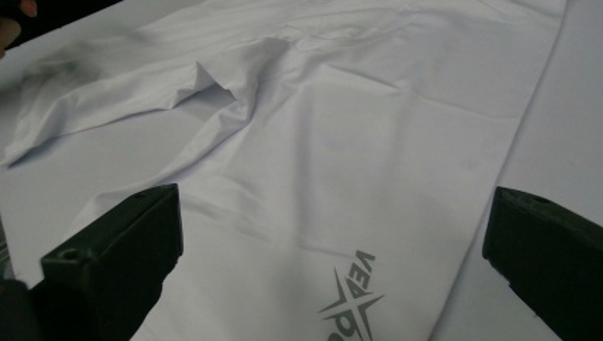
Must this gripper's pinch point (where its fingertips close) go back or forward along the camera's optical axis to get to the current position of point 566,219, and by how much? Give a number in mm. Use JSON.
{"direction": "back", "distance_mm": 43}

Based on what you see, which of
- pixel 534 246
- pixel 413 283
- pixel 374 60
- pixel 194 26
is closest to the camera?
pixel 534 246

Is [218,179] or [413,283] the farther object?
[218,179]

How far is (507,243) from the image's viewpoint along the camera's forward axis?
81 mm

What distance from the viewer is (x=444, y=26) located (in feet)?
0.878

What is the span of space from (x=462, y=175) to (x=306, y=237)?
92 mm

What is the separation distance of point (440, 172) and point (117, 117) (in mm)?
264

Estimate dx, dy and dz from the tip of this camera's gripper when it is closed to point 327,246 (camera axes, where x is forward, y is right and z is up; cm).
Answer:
(4.4, 0.5, -3.2)

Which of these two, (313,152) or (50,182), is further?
(50,182)

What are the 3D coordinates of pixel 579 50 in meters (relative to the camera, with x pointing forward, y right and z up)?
(0.215, 0.195, 0.084)

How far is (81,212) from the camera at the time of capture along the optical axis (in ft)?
0.677

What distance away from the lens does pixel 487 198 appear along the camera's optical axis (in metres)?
0.157

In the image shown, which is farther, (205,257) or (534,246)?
(205,257)

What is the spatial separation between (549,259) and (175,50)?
0.362 meters

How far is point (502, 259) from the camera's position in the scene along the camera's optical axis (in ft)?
0.271

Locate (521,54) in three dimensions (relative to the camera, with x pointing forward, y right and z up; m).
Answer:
(0.224, 0.161, 0.084)

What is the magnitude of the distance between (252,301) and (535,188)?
0.152 meters

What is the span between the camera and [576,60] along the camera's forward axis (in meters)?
0.209

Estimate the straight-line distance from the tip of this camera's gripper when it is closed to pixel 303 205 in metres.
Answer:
0.065

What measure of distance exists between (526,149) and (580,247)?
13.1cm

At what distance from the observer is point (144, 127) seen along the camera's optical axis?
25.6 centimetres

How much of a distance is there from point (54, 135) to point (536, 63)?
390 mm

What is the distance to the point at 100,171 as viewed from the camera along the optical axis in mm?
230

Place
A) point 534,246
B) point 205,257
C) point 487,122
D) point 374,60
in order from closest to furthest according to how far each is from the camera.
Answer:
point 534,246
point 205,257
point 487,122
point 374,60

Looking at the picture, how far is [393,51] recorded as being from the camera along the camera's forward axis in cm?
25.6

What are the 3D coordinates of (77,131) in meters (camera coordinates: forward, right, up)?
(0.270, -0.197, 0.034)

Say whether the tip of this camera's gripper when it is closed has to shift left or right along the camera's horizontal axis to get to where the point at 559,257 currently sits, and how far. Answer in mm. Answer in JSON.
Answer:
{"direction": "right", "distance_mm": 47}
